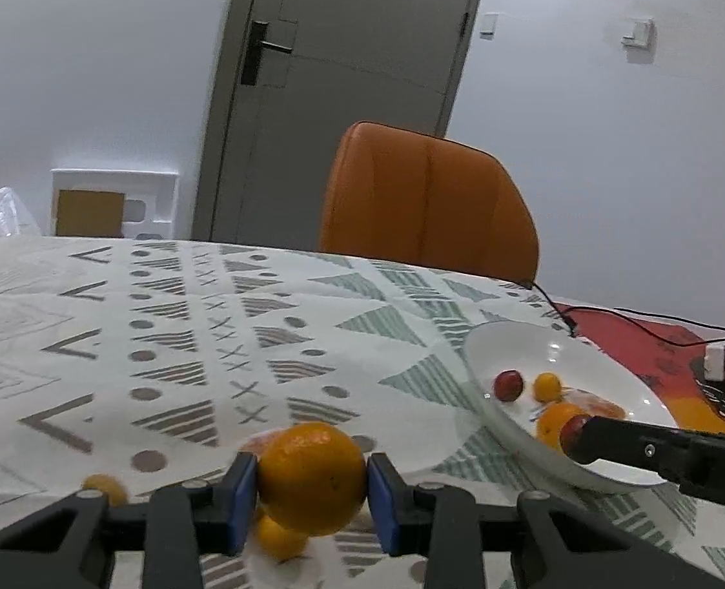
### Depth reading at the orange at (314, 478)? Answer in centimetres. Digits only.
12.4

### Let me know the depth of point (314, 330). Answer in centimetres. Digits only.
38.9

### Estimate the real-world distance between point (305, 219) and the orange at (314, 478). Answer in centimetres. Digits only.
170.6

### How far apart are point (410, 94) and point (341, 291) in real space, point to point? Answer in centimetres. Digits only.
146.9

